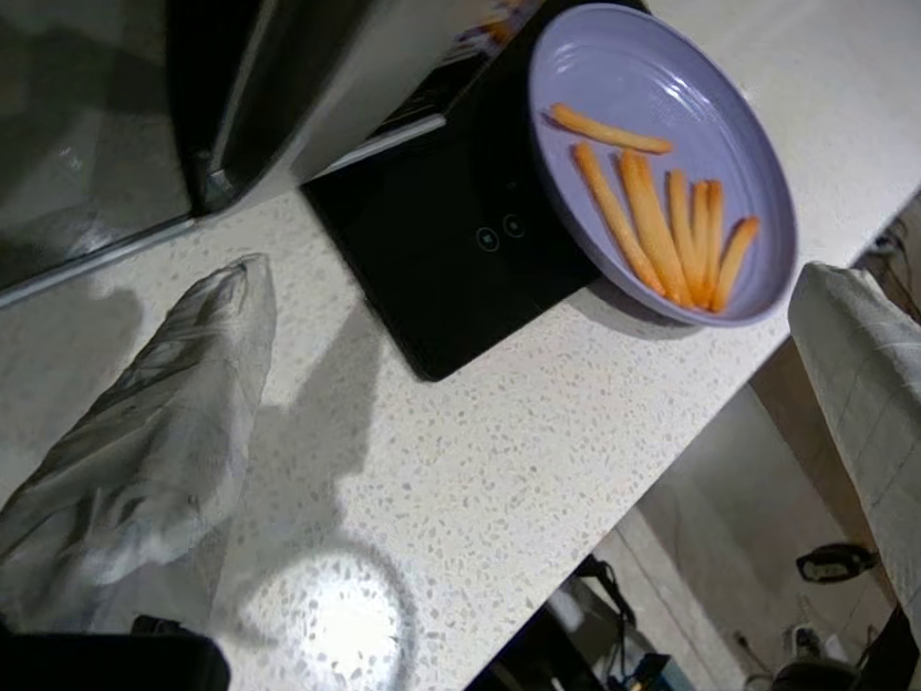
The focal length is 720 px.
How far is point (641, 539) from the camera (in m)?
1.343
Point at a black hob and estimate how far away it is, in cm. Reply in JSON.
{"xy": [464, 257], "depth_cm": 31.9}
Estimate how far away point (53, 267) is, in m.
0.228
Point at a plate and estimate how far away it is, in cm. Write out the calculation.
Pixel: (617, 66)
Opposite edges: (563, 13), (753, 322)
Size in the image = √((753 - 563)² + (322 - 13)²) = 363 px
Actual size ≈ 19.1 cm
Distance = focal length × actual size / size in the image = 720 × 19.1 / 363 = 37.9 cm
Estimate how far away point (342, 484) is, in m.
0.260
